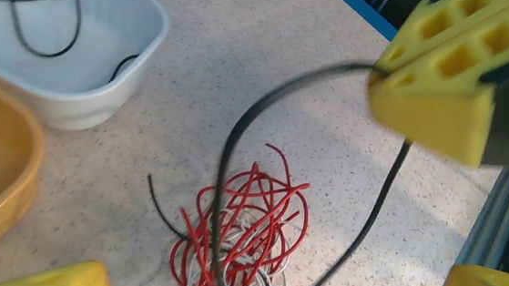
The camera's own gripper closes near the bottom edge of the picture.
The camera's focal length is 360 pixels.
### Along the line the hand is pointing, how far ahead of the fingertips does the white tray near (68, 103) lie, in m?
~0.188 meters

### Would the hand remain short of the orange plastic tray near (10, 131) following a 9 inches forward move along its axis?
nope

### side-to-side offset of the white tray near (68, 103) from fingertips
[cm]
16.0 centimeters to the left

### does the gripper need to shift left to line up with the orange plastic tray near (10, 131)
yep

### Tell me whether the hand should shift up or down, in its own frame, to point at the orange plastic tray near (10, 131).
down

